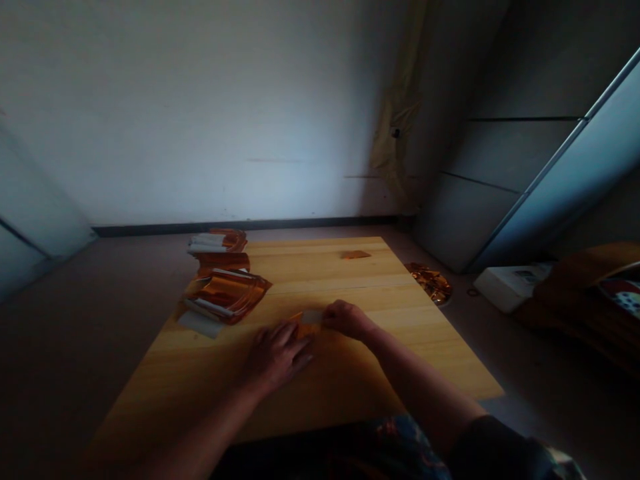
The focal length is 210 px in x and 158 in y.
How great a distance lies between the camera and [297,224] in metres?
1.903

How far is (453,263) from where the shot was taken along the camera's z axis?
1371 mm

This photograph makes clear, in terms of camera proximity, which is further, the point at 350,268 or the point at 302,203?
the point at 302,203

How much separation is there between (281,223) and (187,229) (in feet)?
2.495

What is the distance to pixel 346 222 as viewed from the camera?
6.404ft

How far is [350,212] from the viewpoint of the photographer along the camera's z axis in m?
1.938

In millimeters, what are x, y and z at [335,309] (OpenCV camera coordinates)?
(33, 188, 429)

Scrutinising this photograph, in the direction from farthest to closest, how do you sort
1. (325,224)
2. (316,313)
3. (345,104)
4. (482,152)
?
(325,224) > (345,104) > (482,152) > (316,313)

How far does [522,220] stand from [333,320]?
1.220 metres

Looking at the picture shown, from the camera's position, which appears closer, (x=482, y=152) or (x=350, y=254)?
(x=350, y=254)

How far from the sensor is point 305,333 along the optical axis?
1.424 ft

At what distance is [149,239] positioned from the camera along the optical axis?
1.725 metres

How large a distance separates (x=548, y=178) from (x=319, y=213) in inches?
54.07

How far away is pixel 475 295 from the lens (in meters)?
1.222

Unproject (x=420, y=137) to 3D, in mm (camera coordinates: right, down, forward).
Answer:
(730, -991, 1459)

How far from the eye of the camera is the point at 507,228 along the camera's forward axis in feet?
3.451

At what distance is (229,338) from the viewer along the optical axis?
42.2cm

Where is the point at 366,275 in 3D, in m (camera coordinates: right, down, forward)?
(0.134, 0.133, 0.594)

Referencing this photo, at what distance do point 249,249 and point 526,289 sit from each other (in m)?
1.296

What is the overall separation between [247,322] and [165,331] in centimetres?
16.5

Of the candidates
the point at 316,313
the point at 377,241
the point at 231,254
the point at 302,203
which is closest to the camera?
the point at 316,313

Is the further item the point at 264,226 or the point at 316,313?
the point at 264,226

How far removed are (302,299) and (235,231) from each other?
361 mm
